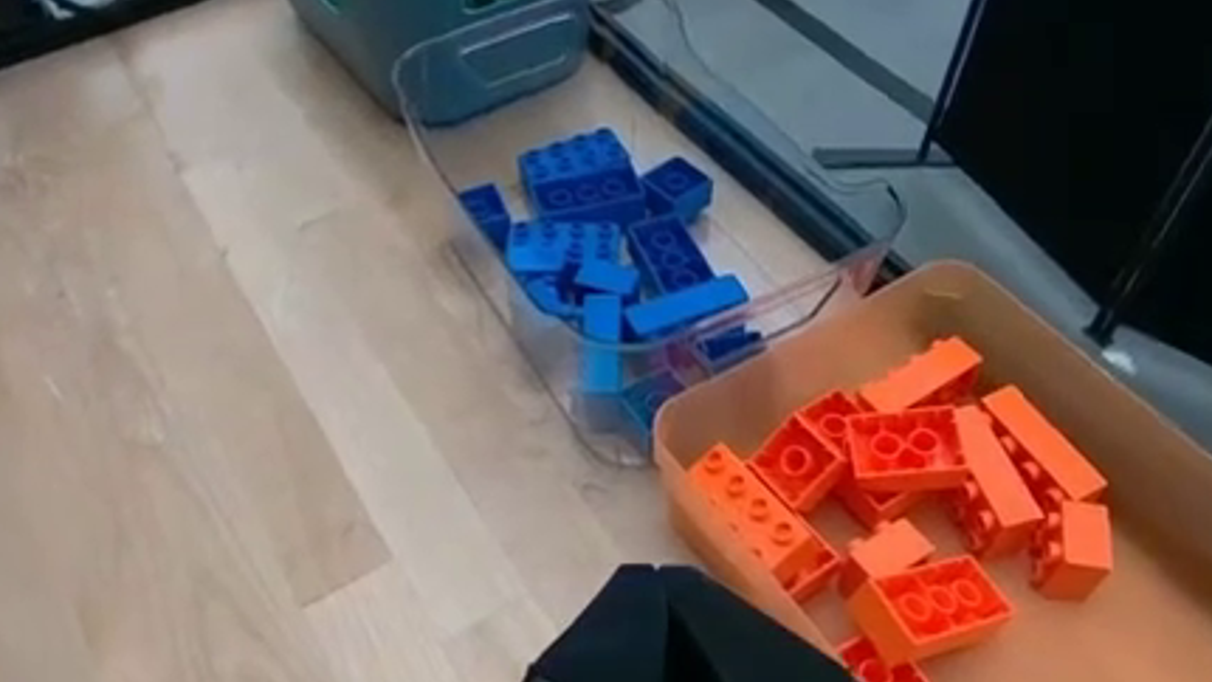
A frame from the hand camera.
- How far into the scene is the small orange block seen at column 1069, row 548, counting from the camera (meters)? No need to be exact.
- The small orange block seen at column 1069, row 548 sits about 0.39 m away.
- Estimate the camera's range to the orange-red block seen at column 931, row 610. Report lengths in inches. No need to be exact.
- About 15 in.
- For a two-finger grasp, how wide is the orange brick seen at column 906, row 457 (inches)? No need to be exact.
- Roughly 2 in.
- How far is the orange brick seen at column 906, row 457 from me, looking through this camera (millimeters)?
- About 410 mm from the camera.
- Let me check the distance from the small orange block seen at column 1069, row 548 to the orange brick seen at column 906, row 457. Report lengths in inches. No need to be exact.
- About 3 in apart.
